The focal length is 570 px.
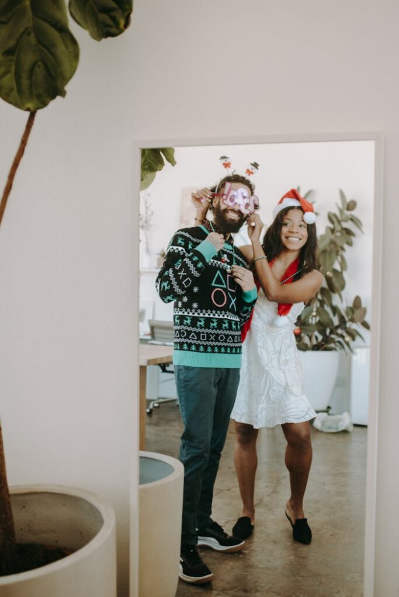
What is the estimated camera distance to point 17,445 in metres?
1.80

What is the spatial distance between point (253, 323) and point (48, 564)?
76 cm

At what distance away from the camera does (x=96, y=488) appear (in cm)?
173

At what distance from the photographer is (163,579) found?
1594 mm

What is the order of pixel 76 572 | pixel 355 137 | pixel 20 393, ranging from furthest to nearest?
pixel 20 393
pixel 355 137
pixel 76 572

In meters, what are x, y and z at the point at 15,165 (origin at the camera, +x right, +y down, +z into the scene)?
(-0.46, -0.34, 1.45)

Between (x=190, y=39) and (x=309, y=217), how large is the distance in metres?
0.61

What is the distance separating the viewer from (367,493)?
4.90 ft

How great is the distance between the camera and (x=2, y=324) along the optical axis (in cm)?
178

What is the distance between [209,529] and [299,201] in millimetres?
923

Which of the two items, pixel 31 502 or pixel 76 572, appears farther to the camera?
pixel 31 502

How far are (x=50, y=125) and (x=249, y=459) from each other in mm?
1126

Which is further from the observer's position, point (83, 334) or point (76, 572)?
point (83, 334)

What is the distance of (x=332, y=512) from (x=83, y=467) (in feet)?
2.43

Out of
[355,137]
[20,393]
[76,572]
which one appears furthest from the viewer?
[20,393]

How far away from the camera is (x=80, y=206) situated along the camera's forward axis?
171 centimetres

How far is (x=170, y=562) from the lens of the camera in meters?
1.59

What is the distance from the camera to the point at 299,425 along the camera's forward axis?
60.1 inches

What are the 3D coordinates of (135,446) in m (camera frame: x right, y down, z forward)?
(-0.18, 0.43, 1.65)

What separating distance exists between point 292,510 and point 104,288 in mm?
811

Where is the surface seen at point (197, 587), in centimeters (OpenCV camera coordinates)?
(-1, 80, 158)

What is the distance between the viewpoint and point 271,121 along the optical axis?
156 cm

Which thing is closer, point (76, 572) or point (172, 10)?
point (76, 572)
